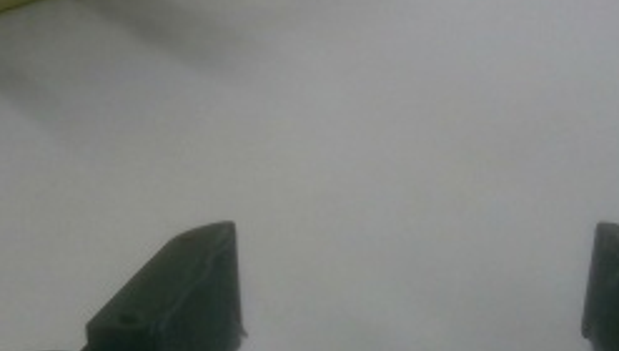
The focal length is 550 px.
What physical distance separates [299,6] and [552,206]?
0.210 m

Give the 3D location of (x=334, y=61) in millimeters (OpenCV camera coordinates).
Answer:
(14, -59, 292)

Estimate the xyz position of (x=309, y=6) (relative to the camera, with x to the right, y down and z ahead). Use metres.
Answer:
(0.001, -0.103, 0.344)

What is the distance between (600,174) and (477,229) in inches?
2.43

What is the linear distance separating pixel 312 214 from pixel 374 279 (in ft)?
0.129

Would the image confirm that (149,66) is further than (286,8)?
No

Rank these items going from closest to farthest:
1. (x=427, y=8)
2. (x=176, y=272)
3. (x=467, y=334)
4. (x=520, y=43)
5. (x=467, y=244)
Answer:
(x=176, y=272)
(x=467, y=334)
(x=467, y=244)
(x=520, y=43)
(x=427, y=8)

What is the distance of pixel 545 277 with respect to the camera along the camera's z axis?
6.84 inches

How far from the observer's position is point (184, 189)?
22.4 centimetres

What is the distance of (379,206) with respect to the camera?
8.14 inches

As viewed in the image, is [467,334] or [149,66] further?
[149,66]

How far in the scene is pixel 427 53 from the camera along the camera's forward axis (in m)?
0.291

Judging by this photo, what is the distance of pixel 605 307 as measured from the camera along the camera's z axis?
0.085m

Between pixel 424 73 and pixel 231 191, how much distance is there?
119 millimetres

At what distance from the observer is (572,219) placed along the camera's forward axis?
0.192 meters

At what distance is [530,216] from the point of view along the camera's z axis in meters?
0.196

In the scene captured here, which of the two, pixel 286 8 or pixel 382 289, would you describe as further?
pixel 286 8

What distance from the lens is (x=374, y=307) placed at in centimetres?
17.2

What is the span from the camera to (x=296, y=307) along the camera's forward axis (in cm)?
17.5

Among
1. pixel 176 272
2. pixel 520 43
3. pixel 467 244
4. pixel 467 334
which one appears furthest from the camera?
pixel 520 43

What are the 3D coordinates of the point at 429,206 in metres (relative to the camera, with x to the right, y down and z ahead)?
(0.046, 0.012, 0.204)

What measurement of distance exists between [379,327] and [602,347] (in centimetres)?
8.7

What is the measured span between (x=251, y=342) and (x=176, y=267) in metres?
0.091
